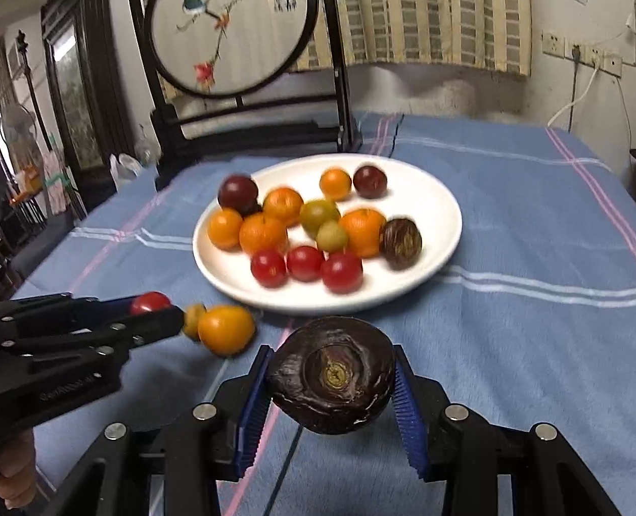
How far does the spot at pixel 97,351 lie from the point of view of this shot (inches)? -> 4.0 inches
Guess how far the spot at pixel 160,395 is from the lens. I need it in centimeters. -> 19.6 centimeters
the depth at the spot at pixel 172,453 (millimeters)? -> 56 millimeters
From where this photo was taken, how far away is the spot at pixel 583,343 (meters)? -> 0.161 meters
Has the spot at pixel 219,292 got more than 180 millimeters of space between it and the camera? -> yes
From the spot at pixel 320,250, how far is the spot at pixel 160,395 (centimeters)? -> 17.0 centimeters
